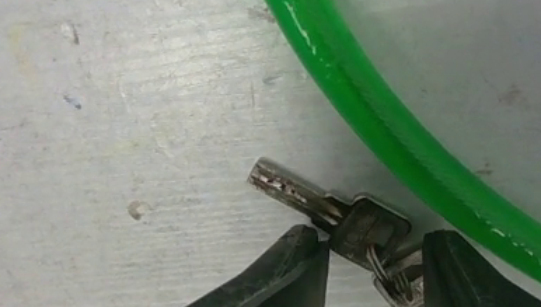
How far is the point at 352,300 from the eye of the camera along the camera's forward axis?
16.5cm

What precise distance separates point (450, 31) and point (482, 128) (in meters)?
0.024

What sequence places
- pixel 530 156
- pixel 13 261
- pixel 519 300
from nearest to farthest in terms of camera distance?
pixel 519 300 < pixel 530 156 < pixel 13 261

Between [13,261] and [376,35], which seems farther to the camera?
[13,261]

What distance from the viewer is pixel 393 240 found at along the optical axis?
14.9 centimetres

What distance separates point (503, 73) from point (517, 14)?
1.3cm

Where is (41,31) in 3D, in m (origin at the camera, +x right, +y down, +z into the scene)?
(-0.049, -0.026, 0.143)

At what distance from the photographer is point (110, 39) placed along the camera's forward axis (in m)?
0.141

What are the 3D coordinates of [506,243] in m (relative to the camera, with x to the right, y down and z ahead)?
(0.052, 0.020, 0.127)

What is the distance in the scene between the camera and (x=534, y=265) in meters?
0.128

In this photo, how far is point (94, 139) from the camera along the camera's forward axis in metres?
0.155

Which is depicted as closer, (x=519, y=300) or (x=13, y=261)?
(x=519, y=300)

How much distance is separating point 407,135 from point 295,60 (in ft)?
0.098

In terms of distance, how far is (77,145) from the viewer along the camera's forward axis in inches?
6.15

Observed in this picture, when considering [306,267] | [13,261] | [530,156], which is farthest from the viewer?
[13,261]

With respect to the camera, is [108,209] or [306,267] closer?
[306,267]

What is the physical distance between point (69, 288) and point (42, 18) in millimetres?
77

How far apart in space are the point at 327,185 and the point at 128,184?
0.050 m

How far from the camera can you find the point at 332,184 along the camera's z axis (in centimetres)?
14.8

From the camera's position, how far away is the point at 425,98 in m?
0.132

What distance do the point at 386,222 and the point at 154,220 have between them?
5.9 centimetres

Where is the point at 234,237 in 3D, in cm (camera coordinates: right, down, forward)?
(-0.8, 2.2, 16.1)

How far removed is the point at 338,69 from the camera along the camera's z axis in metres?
0.120
